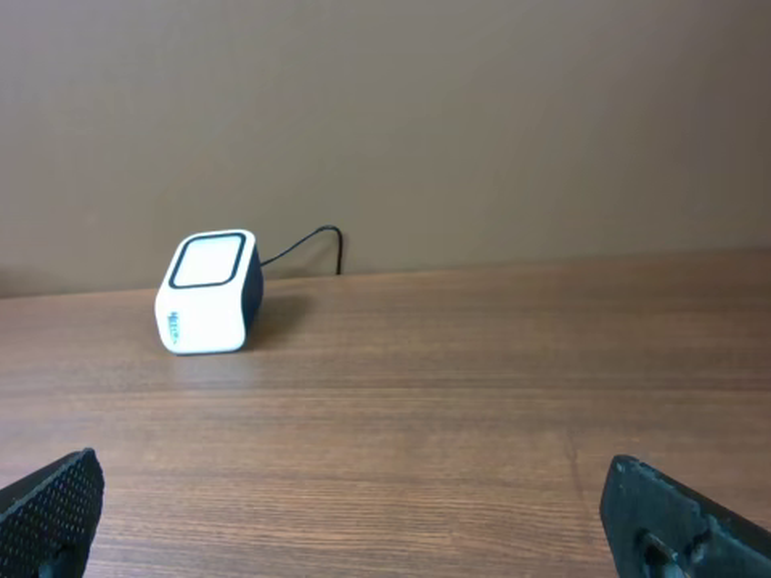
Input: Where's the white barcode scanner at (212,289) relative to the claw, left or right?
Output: left
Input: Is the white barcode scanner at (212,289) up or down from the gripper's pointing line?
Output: down
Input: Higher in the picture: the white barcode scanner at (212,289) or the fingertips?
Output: the white barcode scanner at (212,289)
